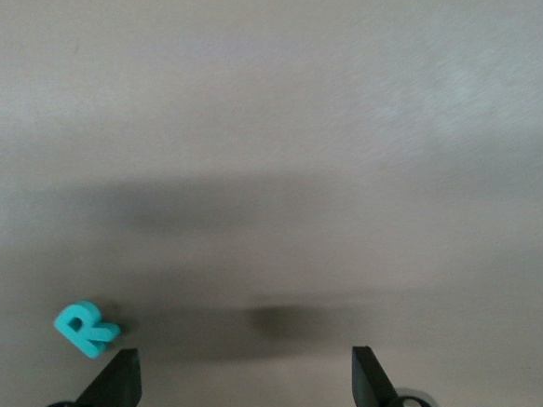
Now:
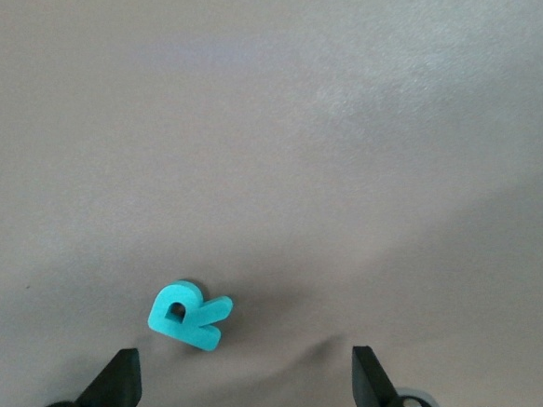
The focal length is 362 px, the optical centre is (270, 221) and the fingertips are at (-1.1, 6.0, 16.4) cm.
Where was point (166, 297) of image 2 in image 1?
[69, 312]
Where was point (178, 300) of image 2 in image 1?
[78, 316]
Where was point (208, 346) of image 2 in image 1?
[91, 355]
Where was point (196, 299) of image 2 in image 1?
[92, 319]
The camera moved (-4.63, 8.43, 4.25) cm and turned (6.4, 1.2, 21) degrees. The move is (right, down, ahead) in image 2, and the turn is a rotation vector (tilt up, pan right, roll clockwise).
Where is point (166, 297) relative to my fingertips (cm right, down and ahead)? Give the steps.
Same point in image 1: (69, 312)
Lens distortion: small
With the camera's turn undone = (69, 312) rotated by (-6.4, -1.2, -21) degrees = (106, 429)
Shift in y = 429 - 297 = 132 px
Pixels from centre = 429 - 221 = 208 px
Depth = (focal length * move down - pixels from centre * move ahead) / shift = (362 * 8.43 - 208 * 4.25) / 132 = (3051.66 - 884) / 132 = 2167.66 / 132 = 16.4 cm
Right of the camera = (x - centre x) * depth / focal length = (166 - 270) * 16.4 / 362 = -4.7 cm
Down from the camera = (y - centre y) * depth / focal length = (297 - 221) * 16.4 / 362 = 3.4 cm
From the fingertips = (right, down, depth) - fingertips = (-4.7, 3.4, 16.4) - (-1.1, 6.0, 16.4) = (-3.6, -2.6, 0.0) cm
If I closed now, would that point be between the fingertips? no
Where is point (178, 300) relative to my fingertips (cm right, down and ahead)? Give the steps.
Same point in image 1: (78, 316)
Lens distortion: small
With the camera's turn undone = (78, 316) rotated by (-6.4, -1.2, -21) degrees = (116, 430)
Shift in y = 430 - 300 = 130 px
Pixels from centre = 430 - 221 = 209 px
Depth = (focal length * move down - pixels from centre * move ahead) / shift = (362 * 8.43 - 209 * 4.25) / 130 = (3051.66 - 888.25) / 130 = 2163.41 / 130 = 16.6 cm
Right of the camera = (x - centre x) * depth / focal length = (178 - 270) * 16.6 / 362 = -4.2 cm
Down from the camera = (y - centre y) * depth / focal length = (300 - 221) * 16.6 / 362 = 3.6 cm
From the fingertips = (right, down, depth) - fingertips = (-4.2, 3.6, 16.6) - (-1.1, 6.0, 16.4) = (-3.1, -2.4, 0.2) cm
If I closed now, would that point be between the fingertips? no
